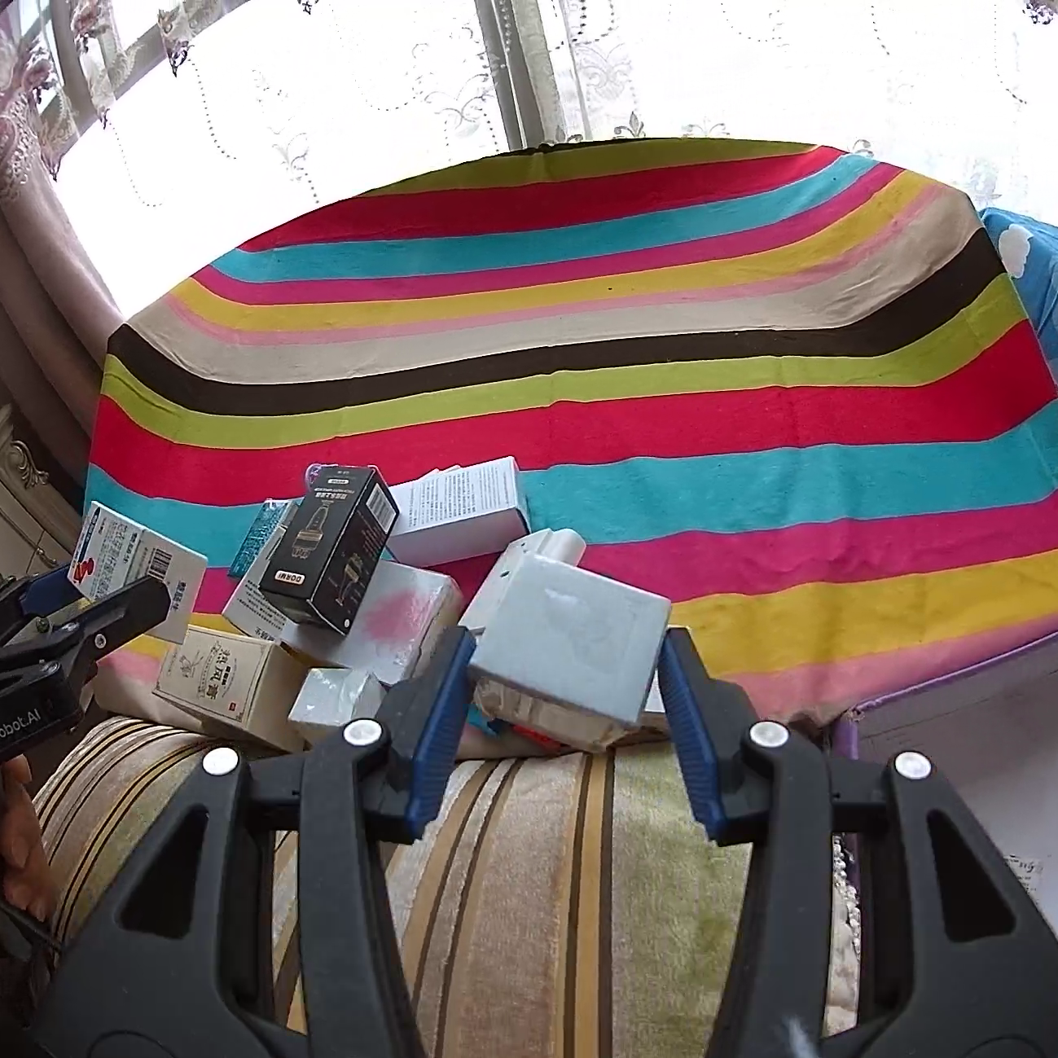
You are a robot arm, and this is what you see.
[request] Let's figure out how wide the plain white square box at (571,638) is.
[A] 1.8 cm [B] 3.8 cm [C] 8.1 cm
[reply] [B]
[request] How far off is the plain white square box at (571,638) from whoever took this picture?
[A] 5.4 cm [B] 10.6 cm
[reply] [B]
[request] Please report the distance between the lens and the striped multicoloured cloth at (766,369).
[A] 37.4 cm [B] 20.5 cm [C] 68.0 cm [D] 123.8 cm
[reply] [A]
